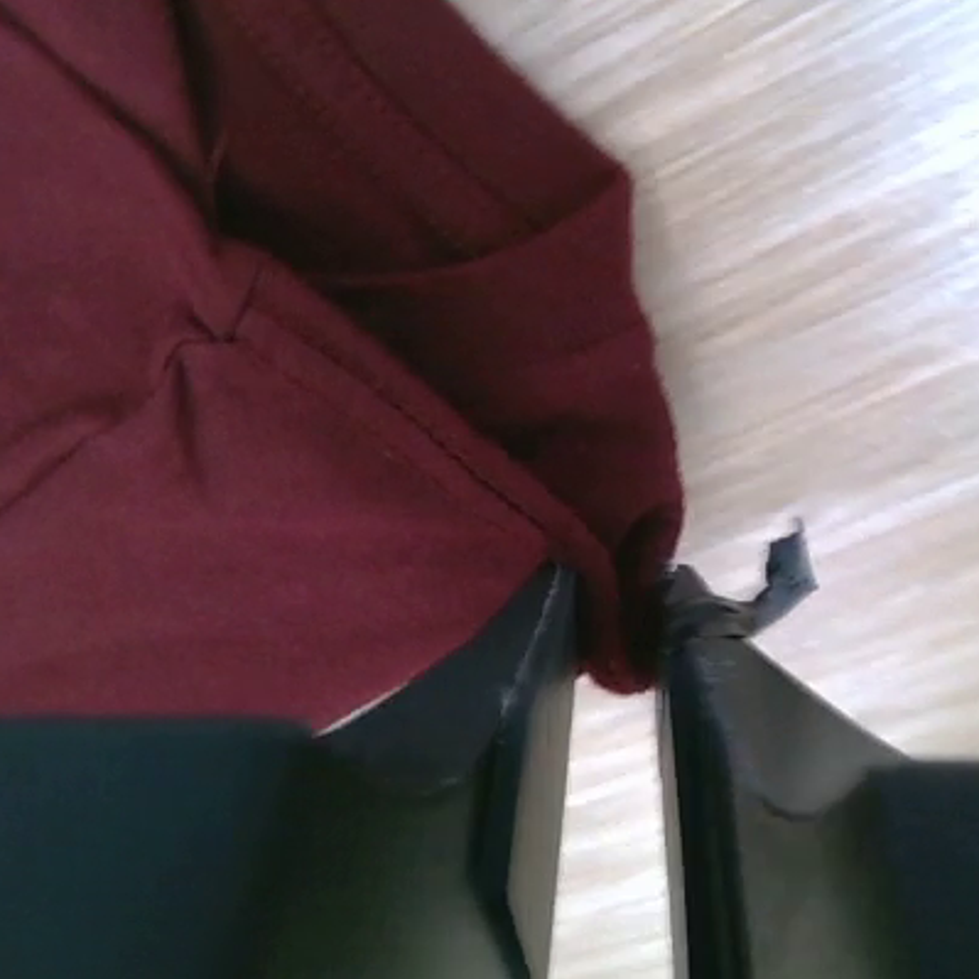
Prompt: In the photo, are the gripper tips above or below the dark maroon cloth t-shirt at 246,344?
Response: below

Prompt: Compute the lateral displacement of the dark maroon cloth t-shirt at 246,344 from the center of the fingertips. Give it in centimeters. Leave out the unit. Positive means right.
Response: -5.7

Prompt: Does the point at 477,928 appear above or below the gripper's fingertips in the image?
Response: below

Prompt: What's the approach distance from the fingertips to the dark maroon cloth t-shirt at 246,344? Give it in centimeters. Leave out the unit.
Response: 2.9

